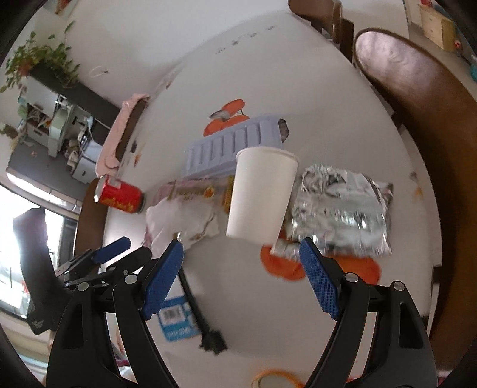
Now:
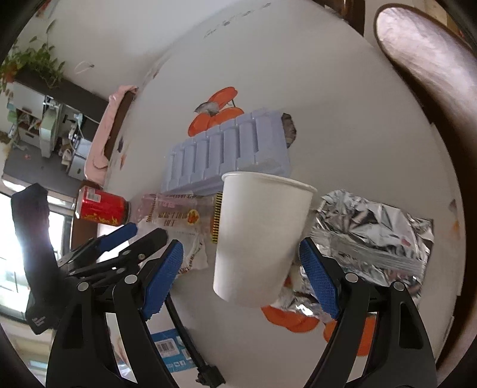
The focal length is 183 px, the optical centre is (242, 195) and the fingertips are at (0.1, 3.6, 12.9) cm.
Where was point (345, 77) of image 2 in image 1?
[329, 90]
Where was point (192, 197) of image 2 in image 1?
[208, 180]
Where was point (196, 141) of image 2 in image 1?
[213, 138]
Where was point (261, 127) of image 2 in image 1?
[264, 127]
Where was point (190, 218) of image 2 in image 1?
[206, 194]
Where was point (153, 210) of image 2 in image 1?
[173, 191]
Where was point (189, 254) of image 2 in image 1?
[204, 221]
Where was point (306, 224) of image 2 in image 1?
[295, 187]
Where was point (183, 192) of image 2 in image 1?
[201, 177]
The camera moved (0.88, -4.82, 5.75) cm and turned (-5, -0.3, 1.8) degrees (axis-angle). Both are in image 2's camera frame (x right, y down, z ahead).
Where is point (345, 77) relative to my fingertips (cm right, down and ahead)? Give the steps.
Same point in image 1: (329, 90)
Lens distortion: too large to triangulate
Depth by eye ≈ 15.9 cm
Right of the camera ≈ 12.5 cm
Down from the camera ≈ -14.2 cm
Offset = (right, down, depth) − fingertips = (12.5, -14.2, 15.9) − (0.1, 3.6, 12.9) = (12.4, -17.8, 3.0) cm
Between the fingers? no
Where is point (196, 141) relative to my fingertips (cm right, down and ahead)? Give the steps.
Same point in image 1: (213, 138)
Lens distortion: small
Without the rotation = (213, 138) rotated by (5, 0.3, -1.8) degrees = (211, 121)
Disparity in y = 121 − 141 = -20 px
Pixels from centre = 121 − 195 = -74 px
Depth = (focal length × move down − pixels from centre × move ahead) / disparity = (183 × (-4.82) − (-74) × 5.75) / (-20) = (-882.06 − (-425.5)) / (-20) = -456.56 / (-20) = 22.8 cm
Right of the camera ≈ -6.0 cm
Down from the camera ≈ -7.1 cm
Offset = (right, down, depth) − fingertips = (-6.0, -7.1, 22.8) − (0.1, 3.6, 12.9) = (-6.1, -10.7, 9.9) cm
Between the fingers? no
